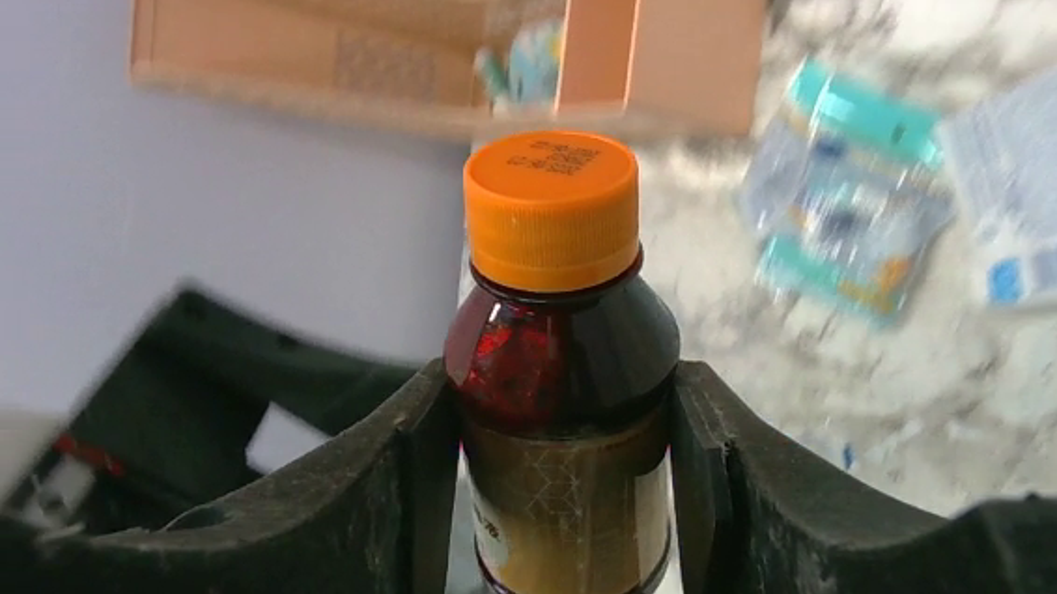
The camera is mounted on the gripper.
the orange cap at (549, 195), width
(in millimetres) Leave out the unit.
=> 27
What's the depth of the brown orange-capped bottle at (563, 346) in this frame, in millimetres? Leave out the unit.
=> 119
